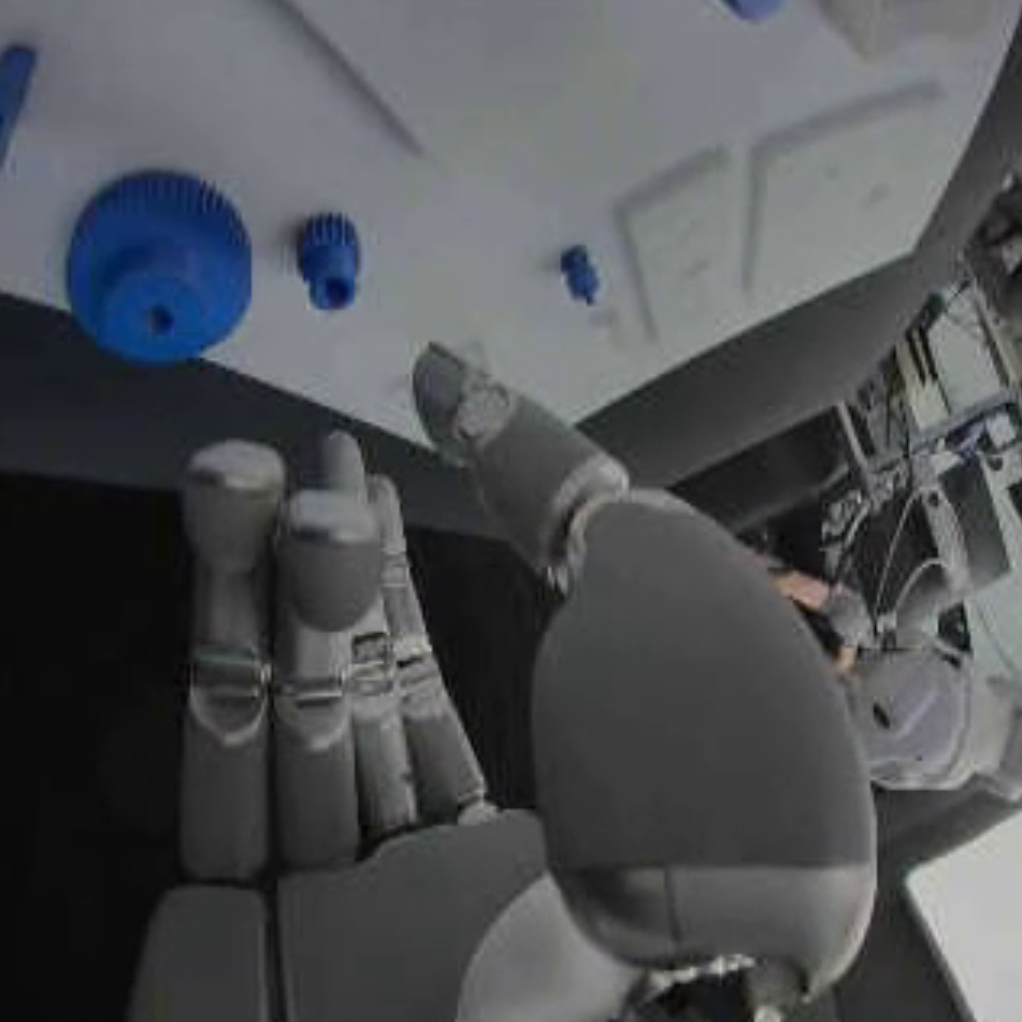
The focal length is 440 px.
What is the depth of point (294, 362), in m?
0.177
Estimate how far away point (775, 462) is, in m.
1.284
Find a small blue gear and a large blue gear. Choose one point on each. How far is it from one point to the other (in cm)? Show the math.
Small blue gear: at (327, 256), depth ≈ 11.6 cm
Large blue gear: at (156, 269), depth ≈ 8.7 cm
Offset in the image plane ≈ 4.3 cm
Depth offset = 11.6 - 8.7 = 2.9 cm
Straight-line distance = √(offset in the image plane² + depth offset²) = √(4.3² + 2.9²) = 5.2 cm
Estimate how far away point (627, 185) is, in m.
0.144
